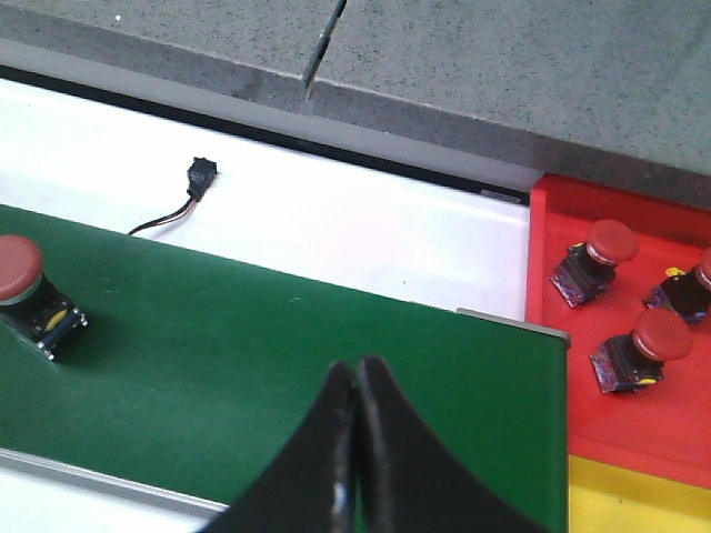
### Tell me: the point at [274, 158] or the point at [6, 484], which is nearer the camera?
the point at [6, 484]

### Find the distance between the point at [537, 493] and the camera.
0.311 m

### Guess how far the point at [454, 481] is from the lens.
0.071 m

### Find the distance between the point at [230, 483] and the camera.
0.299 m

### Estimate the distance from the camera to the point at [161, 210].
0.474 m

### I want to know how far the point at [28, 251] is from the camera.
0.284 m

